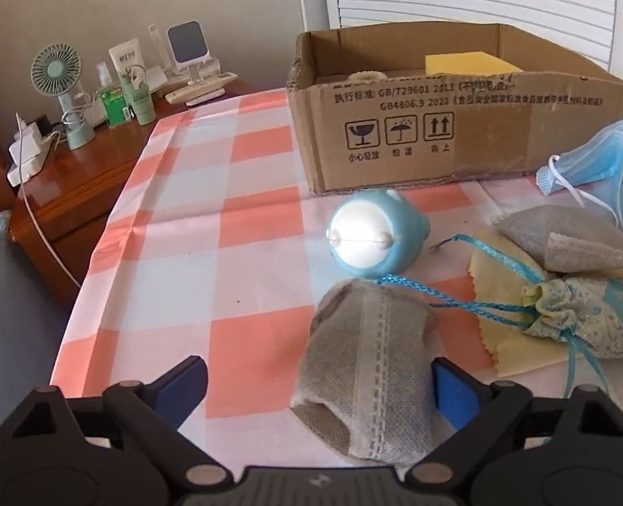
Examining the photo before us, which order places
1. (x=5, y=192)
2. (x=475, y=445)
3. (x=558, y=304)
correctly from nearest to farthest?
(x=475, y=445)
(x=558, y=304)
(x=5, y=192)

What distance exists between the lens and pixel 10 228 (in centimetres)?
44.6

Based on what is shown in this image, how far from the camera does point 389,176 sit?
0.25m

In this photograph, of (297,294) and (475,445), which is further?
(297,294)

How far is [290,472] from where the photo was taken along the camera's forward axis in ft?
0.19

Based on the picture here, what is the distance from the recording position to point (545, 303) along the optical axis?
14.2 centimetres

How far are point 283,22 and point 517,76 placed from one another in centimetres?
87.0

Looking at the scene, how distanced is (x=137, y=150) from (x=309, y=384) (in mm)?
517

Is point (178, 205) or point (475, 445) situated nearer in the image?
point (475, 445)

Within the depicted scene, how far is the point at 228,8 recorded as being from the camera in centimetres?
79.4

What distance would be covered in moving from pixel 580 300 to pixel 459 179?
0.14 m

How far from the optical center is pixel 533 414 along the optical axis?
0.08 meters

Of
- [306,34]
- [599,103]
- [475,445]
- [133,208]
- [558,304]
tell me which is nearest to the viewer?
[475,445]

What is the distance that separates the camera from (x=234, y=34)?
0.84 meters

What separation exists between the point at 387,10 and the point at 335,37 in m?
0.45

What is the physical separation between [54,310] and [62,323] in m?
0.03

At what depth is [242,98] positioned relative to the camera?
1.444 feet

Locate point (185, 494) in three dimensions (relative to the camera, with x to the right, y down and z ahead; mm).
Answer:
(-22, 41, 54)

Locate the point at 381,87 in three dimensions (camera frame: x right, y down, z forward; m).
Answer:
(0.040, -0.096, 0.206)

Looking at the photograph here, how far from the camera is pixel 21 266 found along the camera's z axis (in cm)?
47.7

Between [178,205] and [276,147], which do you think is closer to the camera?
[178,205]

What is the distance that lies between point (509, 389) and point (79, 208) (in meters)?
0.57

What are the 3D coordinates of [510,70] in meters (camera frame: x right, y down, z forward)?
(0.176, -0.166, 0.284)
